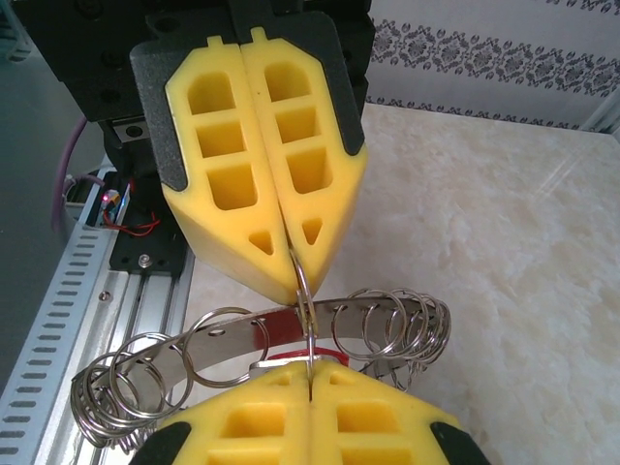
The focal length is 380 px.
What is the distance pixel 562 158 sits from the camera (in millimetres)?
628

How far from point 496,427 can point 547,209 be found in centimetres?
33.7

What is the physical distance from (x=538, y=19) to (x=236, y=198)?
2.350 feet

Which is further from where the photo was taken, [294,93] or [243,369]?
[243,369]

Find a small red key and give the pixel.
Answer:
(291,357)

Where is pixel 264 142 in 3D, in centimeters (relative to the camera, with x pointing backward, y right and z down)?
(-9.2, -1.1, -2.3)

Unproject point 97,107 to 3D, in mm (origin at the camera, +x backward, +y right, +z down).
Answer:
(-119, -67, -41)

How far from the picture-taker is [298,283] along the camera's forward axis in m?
0.090

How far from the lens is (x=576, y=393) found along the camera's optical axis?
382 millimetres

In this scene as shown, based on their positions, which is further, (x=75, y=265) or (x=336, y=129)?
(x=75, y=265)

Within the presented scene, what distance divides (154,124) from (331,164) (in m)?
0.044

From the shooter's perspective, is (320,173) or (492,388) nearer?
(320,173)

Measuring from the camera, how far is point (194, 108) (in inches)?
3.70

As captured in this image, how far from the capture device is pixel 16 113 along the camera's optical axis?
1.575ft

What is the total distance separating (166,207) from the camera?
0.401m

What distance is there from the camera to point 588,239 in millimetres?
521

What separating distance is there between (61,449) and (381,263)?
337 mm

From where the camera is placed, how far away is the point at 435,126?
62.1cm
